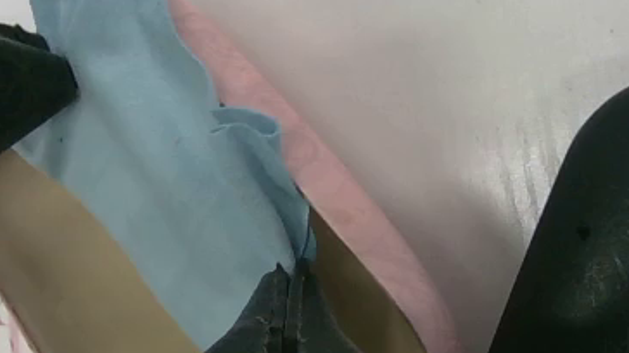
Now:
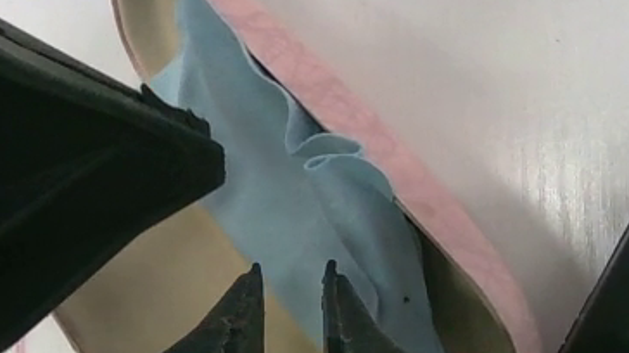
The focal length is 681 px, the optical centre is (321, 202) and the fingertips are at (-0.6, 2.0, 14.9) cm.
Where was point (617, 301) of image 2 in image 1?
[545, 255]
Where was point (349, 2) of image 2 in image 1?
out of view
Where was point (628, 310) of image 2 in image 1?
[553, 263]
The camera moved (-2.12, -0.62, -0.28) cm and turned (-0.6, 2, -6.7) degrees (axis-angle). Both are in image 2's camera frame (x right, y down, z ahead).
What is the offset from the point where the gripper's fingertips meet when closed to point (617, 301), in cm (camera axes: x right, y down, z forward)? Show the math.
Same point in image 1: (545, 255)
Lens distortion: small
Without the rotation = (545, 255) rotated by (0.6, -2, 6.7) degrees = (512, 271)
Disparity in x = 512 − 617 = -105 px
Pixels from centre = 512 − 321 = 191 px
Depth = (focal length × move right − pixels from centre × move ahead) / disparity = (681 × (-2.12) − 191 × (-0.28)) / (-105) = (-1443.72 − (-53.48)) / (-105) = -1390.24 / (-105) = 13.2 cm
Right of the camera = (x − centre x) × depth / focal length = (617 − 321) × 13.2 / 681 = 5.7 cm
Down from the camera = (y − centre y) × depth / focal length = (301 − 202) × 13.2 / 681 = 1.9 cm
Offset = (right, down, depth) − fingertips = (5.7, 1.9, 13.2) − (-0.6, 2.0, 14.9) = (6.3, -0.1, -1.7) cm
Between the fingers? no
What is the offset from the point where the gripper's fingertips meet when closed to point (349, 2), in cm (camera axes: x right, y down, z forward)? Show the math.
Same point in image 1: out of view, so can't triangulate
Depth ≈ 19.8 cm
Right of the camera = (x − centre x) × depth / focal length = (349 − 321) × 19.8 / 681 = 0.8 cm
Down from the camera = (y − centre y) × depth / focal length = (2 − 202) × 19.8 / 681 = -5.8 cm
Offset = (right, down, depth) − fingertips = (0.8, -5.8, 19.8) − (-0.6, 2.0, 14.9) = (1.4, -7.8, 4.9) cm
Between the fingers? no
